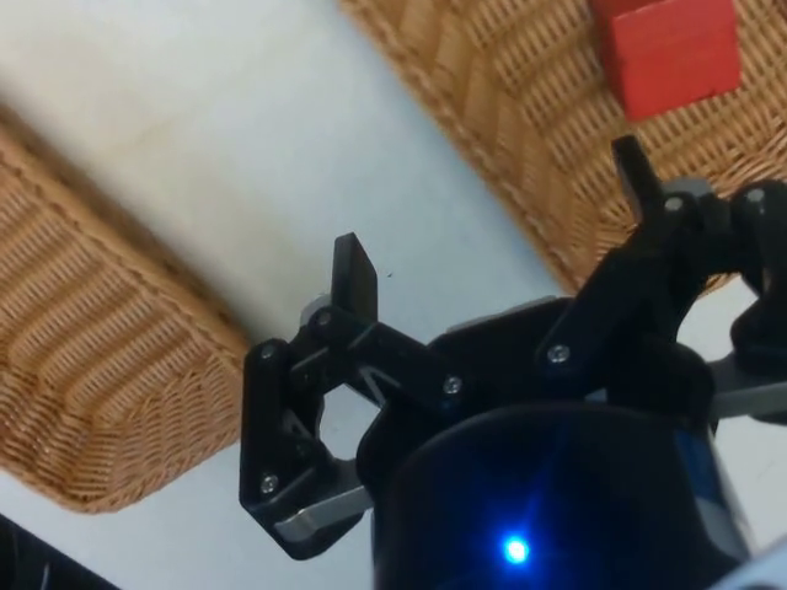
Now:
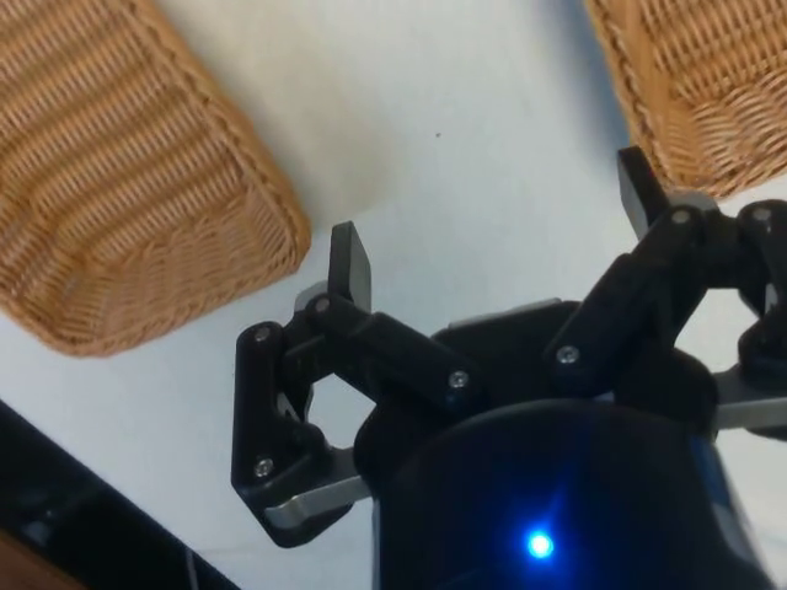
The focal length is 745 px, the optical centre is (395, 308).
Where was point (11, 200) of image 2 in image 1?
[19, 378]
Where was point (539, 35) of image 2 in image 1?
[463, 180]
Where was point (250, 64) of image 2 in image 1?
[206, 239]
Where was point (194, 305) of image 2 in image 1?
[183, 459]
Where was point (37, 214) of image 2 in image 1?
[44, 386]
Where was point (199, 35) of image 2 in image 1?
[157, 221]
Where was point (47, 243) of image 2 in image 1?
[55, 411]
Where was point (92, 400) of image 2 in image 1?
[125, 536]
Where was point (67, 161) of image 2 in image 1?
[61, 339]
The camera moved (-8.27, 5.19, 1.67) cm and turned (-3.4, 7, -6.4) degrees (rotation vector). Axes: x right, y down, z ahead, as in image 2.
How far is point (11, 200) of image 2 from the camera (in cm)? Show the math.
Match in image 1: (19, 378)
Lens distortion: small
With the camera's turn undone = (19, 378) rotated by (3.4, -7, 6.4) degrees = (-106, 287)
Shift in x = -106 − 11 = -117 px
Pixels from centre = -106 − 395 = -501 px
Depth = (focal length × move right − pixels from centre × move ahead) / shift = (745 × (-8.27) − (-501) × 1.67) / (-117) = (-6161.15 − (-836.67)) / (-117) = -5324.48 / (-117) = 45.5 cm
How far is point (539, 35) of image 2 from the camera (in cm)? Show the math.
Match in image 1: (463, 180)
Lens distortion: small
With the camera's turn undone = (463, 180) rotated by (3.4, -7, 6.4) degrees = (389, 138)
Shift in x = 389 − 539 = -150 px
Pixels from centre = 389 − 395 = -6 px
Depth = (focal length × move right − pixels from centre × move ahead) / shift = (745 × (-8.27) − (-6) × 1.67) / (-150) = (-6161.15 − (-10.02)) / (-150) = -6151.13 / (-150) = 41.0 cm
